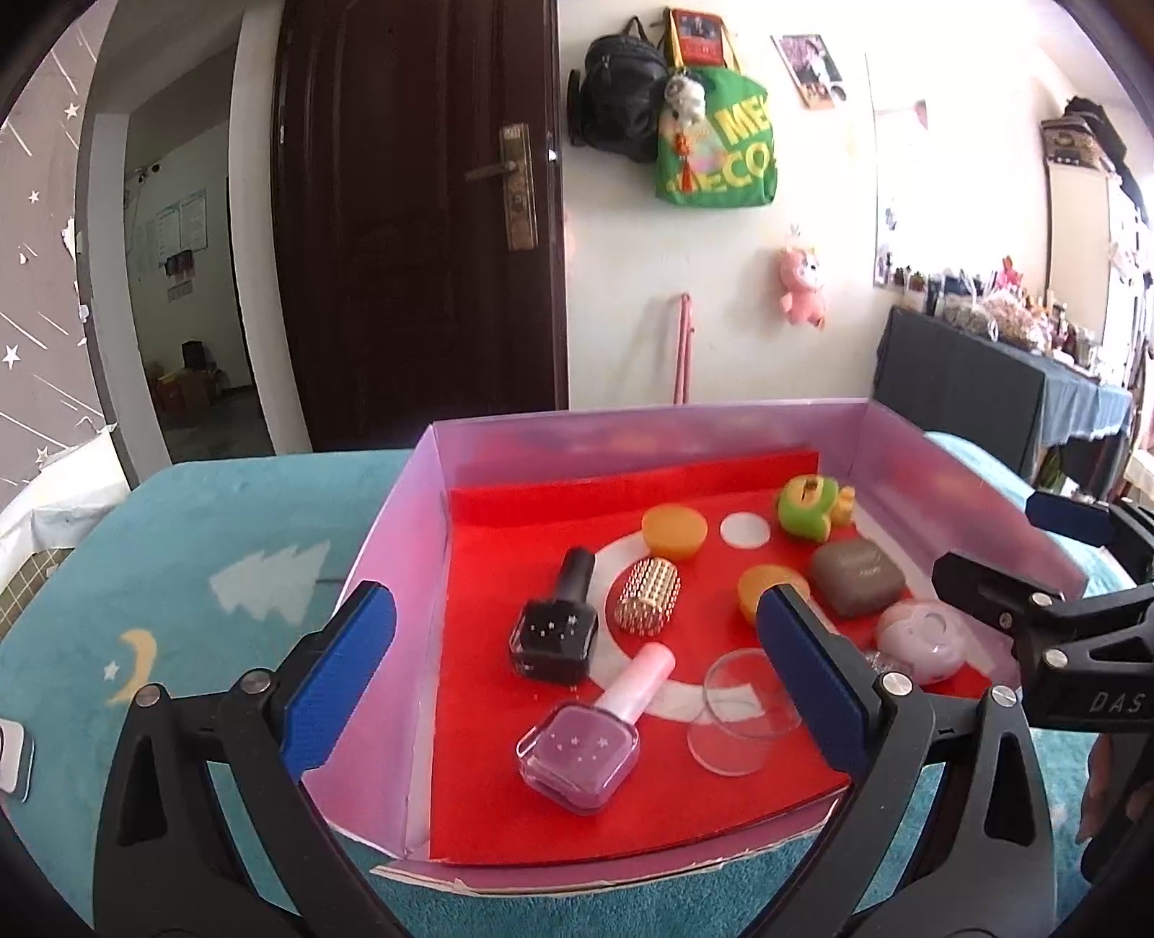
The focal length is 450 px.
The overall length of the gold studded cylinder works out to 4.0 cm.
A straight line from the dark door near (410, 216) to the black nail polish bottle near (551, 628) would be 93.2 cm long.
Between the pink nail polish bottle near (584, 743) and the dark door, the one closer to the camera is the pink nail polish bottle.
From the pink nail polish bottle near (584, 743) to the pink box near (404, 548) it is 11.6 cm.
